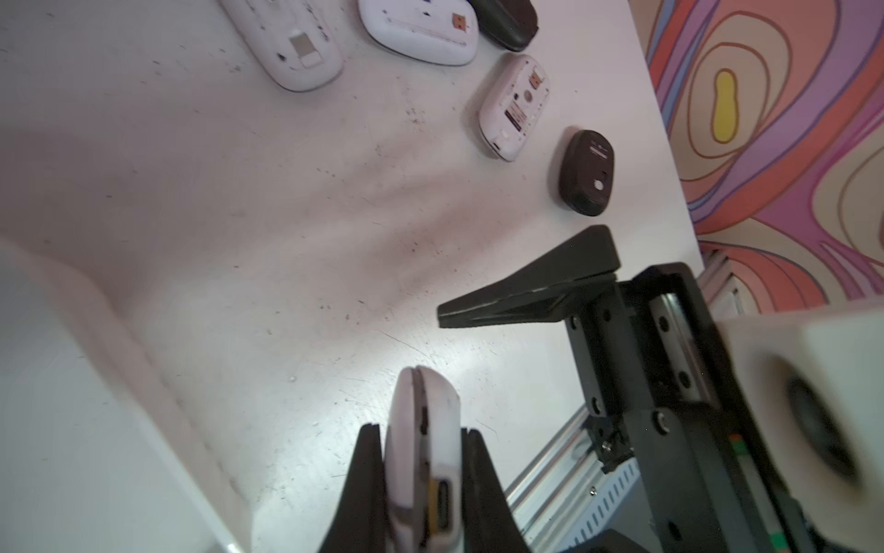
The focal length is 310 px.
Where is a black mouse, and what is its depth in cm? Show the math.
Pixel: (587, 164)
Endpoints: (580, 212), (593, 131)
Apparent size = √((593 − 580)² + (212 − 131)²) = 82 px
Physical size ≈ 9.0 cm
Distance from the camera = focal length × physical size ÷ apparent size = 310 × 9.0 ÷ 82 = 34.0 cm
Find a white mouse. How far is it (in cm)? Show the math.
Pixel: (421, 450)
Endpoints: (384, 460), (461, 459)
Apparent size = √((461 − 384)² + (460 − 459)²) = 77 px
Physical size ≈ 1.9 cm
Distance from the camera = focal length × physical size ÷ apparent size = 310 × 1.9 ÷ 77 = 7.6 cm
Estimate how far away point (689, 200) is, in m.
0.532
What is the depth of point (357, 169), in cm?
25.1
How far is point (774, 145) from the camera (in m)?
0.423
